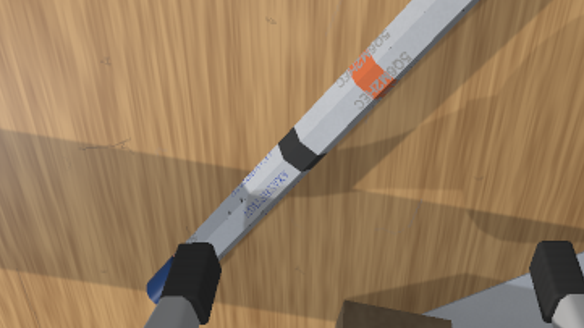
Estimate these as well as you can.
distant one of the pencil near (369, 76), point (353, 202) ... point (353, 202)
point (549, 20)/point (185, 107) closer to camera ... point (549, 20)
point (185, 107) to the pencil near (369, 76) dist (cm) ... 4.8
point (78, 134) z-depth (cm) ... 14.0
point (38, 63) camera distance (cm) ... 13.1
